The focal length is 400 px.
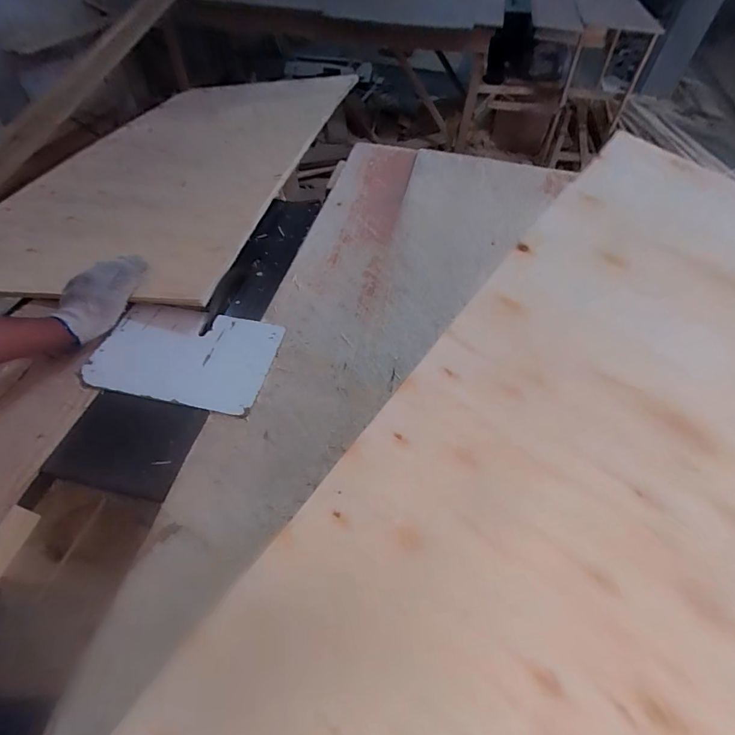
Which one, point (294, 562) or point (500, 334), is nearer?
point (294, 562)

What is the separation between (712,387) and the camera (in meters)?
0.415

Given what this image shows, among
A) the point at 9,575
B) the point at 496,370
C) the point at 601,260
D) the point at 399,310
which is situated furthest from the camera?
the point at 9,575

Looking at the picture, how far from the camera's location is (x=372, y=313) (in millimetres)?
658

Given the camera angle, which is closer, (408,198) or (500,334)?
(500,334)

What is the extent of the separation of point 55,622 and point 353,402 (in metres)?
1.101

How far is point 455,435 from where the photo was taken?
0.391 m

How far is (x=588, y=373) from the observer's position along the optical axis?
0.418 meters

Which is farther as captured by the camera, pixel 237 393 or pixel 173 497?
pixel 237 393

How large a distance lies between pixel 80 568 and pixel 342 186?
1254mm

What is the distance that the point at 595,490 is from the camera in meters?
0.371

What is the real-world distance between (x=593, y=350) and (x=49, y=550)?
1517 millimetres

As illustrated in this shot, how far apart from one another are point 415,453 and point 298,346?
0.961 feet

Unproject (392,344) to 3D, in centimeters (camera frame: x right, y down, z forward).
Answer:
(3.8, -3.5, 61.2)

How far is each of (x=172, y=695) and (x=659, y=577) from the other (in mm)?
420

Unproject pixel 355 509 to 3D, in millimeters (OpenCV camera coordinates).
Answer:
(-11, 132, 369)

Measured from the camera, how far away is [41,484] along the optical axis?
0.463 meters

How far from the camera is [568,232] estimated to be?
0.494m

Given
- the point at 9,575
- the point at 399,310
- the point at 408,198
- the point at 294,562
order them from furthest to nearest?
the point at 9,575 > the point at 408,198 > the point at 399,310 > the point at 294,562

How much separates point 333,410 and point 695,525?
39.4cm

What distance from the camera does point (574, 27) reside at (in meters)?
1.908

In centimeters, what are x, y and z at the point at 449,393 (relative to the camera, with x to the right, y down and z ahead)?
(8.4, 2.7, 40.6)

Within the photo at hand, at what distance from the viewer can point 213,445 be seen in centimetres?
49.6
